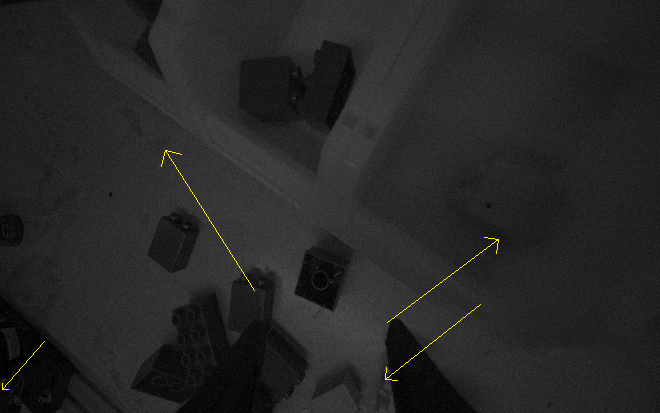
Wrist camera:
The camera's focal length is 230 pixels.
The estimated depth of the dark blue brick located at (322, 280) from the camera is 17.4 cm.
